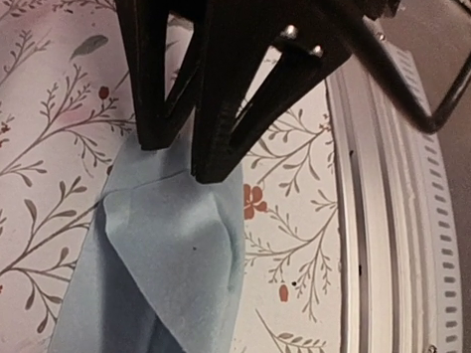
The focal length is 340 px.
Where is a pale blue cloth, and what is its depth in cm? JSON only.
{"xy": [147, 317], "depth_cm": 13.9}
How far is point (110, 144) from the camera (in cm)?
15.5
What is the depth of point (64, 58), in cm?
15.9
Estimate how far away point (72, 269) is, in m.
0.13
